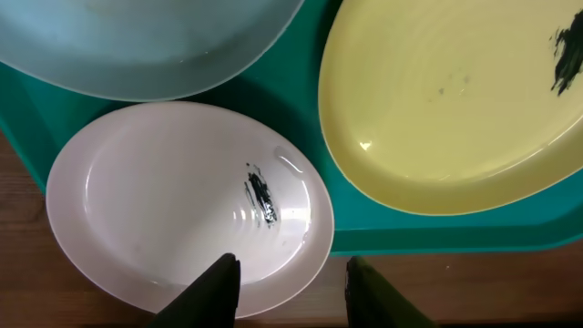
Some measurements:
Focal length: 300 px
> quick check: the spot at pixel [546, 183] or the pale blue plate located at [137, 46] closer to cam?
The pale blue plate located at [137, 46] sits closer.
